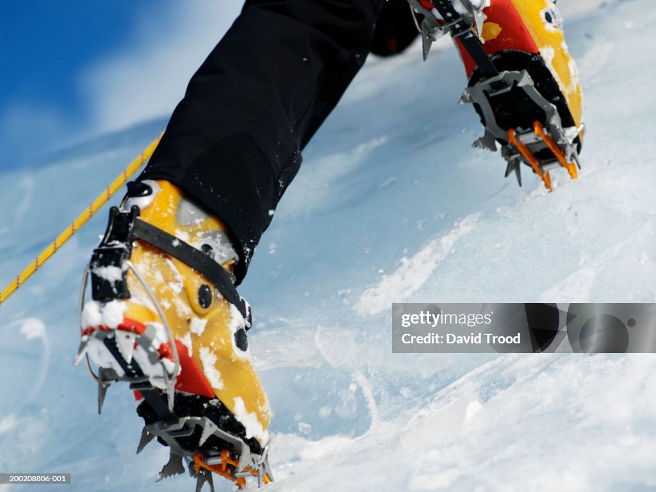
Q: Say how far the surface at (65, 291) is from the crampon spike at pixel (529, 159).
(1) 28.2 cm
(2) 62.0 cm
A: 2
Q: depth of the crampon spike at pixel (529, 159)
(1) 23.7 cm
(2) 39.6 cm
(3) 110.5 cm
(4) 66.2 cm
A: 3
Q: hey which is further back, the surface at (65, 291) or the surface at (164, 206)
(1) the surface at (65, 291)
(2) the surface at (164, 206)
A: 1
Q: Give the depth of the surface at (207, 179) relative to the camera.
(1) 186.3 cm
(2) 87.9 cm
A: 2
Q: What's the straight distance from the surface at (207, 179) over to the surface at (164, 206)?
(1) 4.6 cm
(2) 8.4 cm
A: 1
Q: Tell me the distance between the camera and the surface at (471, 11).
(1) 161.1 cm
(2) 99.2 cm
(3) 261.8 cm
(4) 61.0 cm
A: 2
